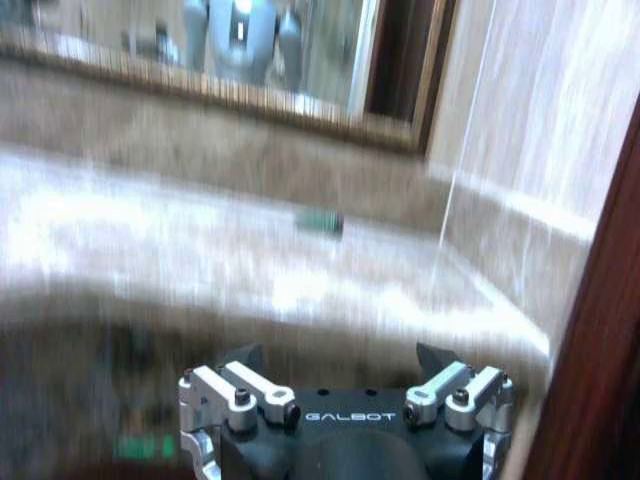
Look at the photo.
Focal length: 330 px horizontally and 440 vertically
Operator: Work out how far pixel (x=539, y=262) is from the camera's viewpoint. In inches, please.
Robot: about 15.3 inches
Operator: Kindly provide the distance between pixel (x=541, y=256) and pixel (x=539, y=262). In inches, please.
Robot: about 0.2 inches
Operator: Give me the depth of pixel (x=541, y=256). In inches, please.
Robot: about 15.2 inches
